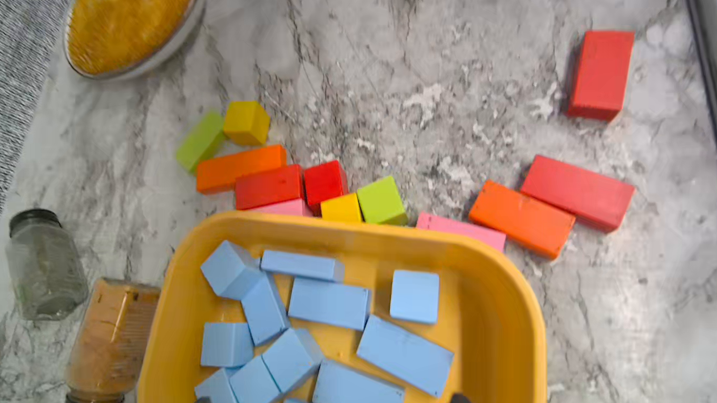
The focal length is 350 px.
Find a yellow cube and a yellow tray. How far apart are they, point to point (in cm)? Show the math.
Yellow cube: pixel (246, 123), depth ≈ 31.3 cm
Yellow tray: pixel (488, 325), depth ≈ 23.1 cm
Offset in the image plane ≈ 22.6 cm
Depth offset = 31.3 - 23.1 = 8.2 cm
Distance = √(offset in the image plane² + depth offset²) = √(22.6² + 8.2²) = 24.0 cm
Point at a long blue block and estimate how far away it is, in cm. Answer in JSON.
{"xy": [408, 356], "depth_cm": 23.4}
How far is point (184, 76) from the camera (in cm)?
39.2
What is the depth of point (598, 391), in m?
0.215
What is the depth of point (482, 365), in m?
0.229
